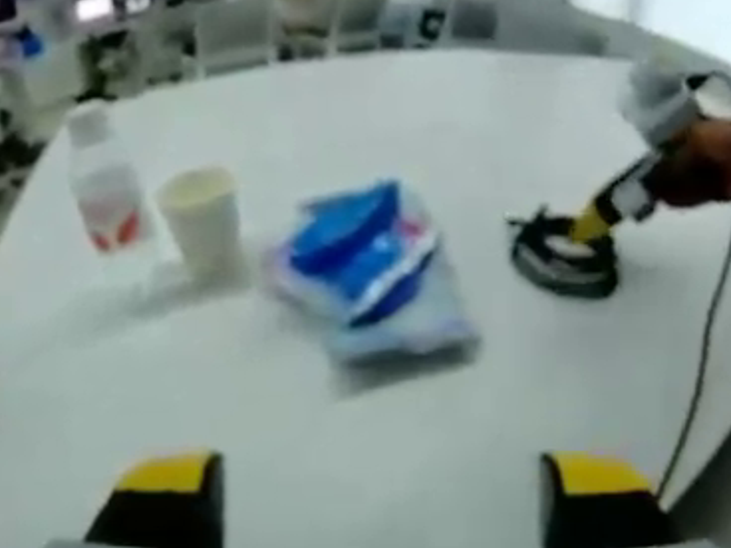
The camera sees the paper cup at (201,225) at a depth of 32.1 cm.
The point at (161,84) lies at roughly 251.9 cm from the camera.
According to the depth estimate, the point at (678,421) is 23.7 cm from the camera.
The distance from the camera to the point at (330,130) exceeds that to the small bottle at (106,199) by 36.1 cm.
